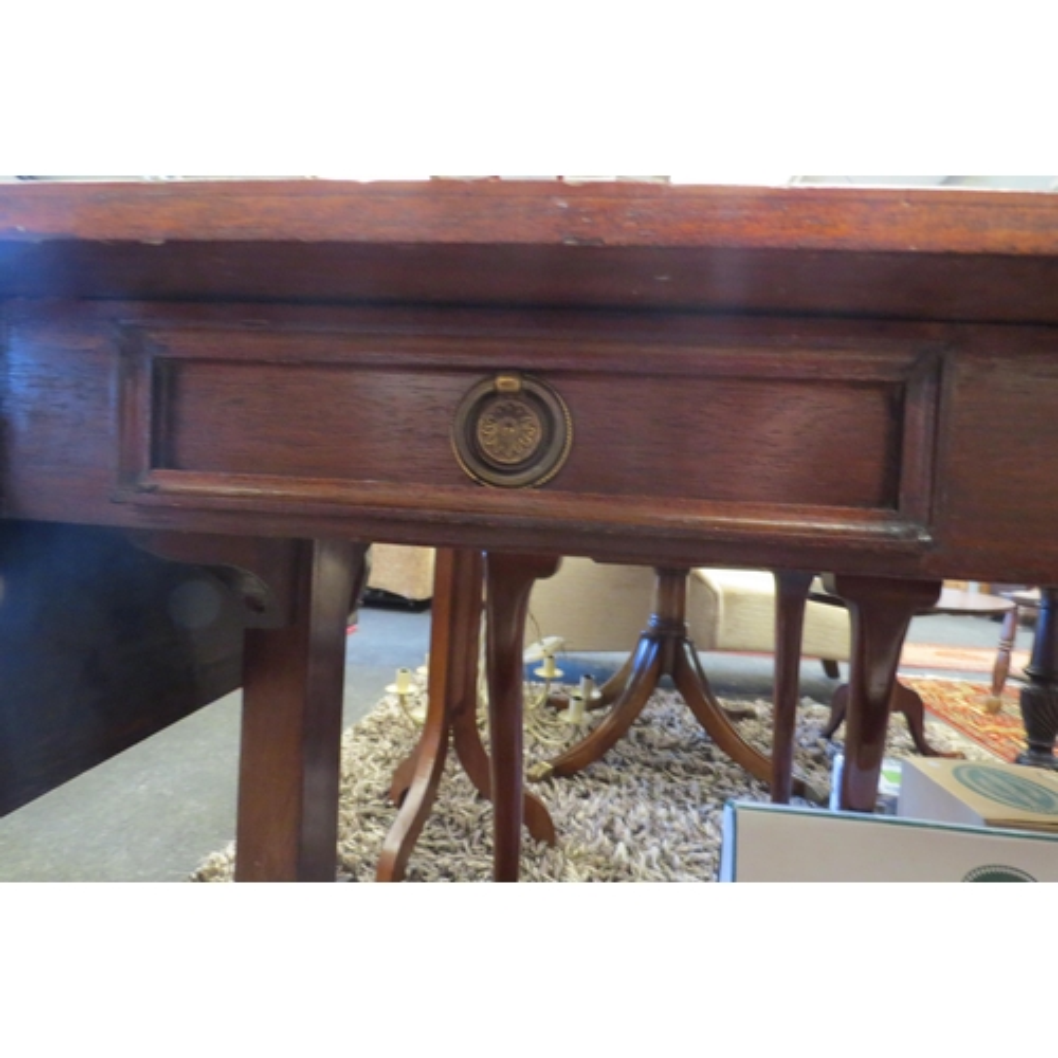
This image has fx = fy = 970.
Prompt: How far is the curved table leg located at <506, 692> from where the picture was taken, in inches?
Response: 31.7 inches

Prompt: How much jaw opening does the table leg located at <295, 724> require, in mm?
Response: 62 millimetres

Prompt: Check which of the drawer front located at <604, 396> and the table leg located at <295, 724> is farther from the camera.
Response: the table leg

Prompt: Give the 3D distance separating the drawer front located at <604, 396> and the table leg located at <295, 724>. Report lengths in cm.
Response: 32.6 centimetres

